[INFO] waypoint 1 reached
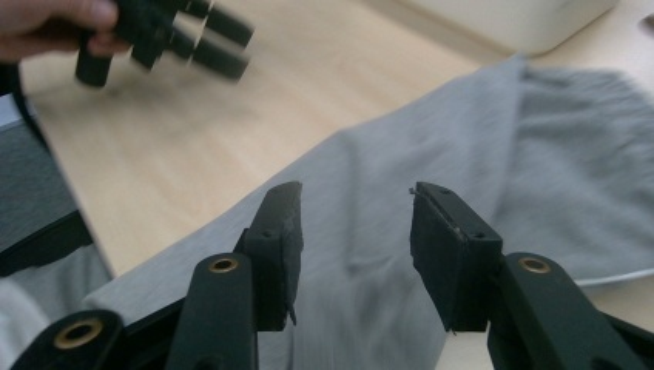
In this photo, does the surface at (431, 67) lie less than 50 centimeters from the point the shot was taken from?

Yep.

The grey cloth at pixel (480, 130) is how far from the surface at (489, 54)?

10.5 centimeters.

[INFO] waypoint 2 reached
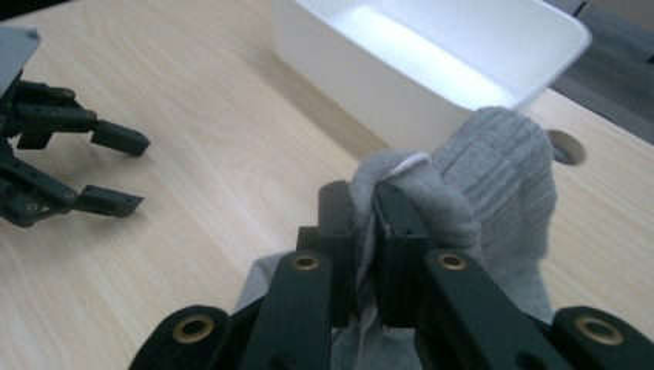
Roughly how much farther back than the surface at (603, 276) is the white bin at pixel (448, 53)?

14.5 centimeters.

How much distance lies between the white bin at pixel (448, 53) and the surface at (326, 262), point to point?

42.6 centimeters.

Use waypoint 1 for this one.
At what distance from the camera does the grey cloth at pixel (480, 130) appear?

26.3 centimeters.

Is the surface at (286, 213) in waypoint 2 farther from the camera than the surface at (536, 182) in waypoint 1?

Yep.

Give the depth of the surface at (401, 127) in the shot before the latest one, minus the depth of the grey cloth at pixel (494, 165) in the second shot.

13.4 centimeters.

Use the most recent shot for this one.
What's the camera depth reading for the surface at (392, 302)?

8.1 centimeters.

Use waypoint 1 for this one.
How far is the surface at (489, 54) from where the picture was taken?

31.9 centimeters.

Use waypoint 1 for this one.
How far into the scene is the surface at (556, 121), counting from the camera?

26.5 centimeters.

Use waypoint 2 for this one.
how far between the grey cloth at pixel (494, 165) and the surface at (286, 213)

18.0 centimeters.

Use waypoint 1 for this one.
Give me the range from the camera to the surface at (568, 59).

30.8 centimeters.

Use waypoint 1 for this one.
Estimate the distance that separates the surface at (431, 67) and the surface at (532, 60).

9.5 centimeters.

